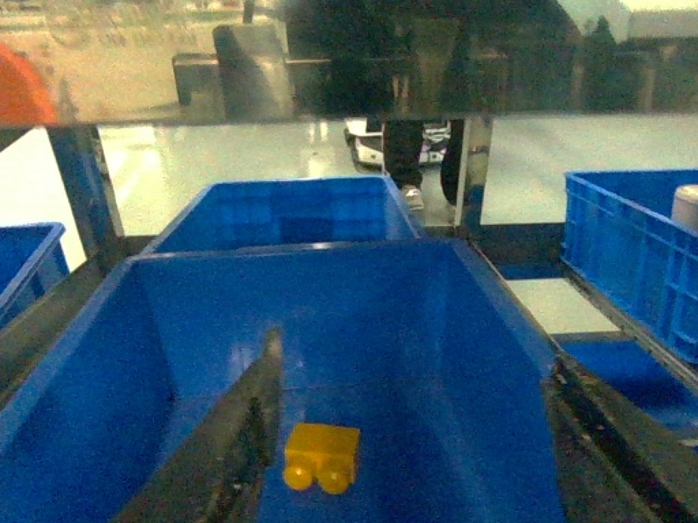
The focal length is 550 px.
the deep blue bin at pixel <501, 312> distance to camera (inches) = 17.5
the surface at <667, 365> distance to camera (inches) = 28.0
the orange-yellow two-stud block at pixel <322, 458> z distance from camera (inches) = 19.4
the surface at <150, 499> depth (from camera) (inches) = 2.7
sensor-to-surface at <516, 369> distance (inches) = 16.1
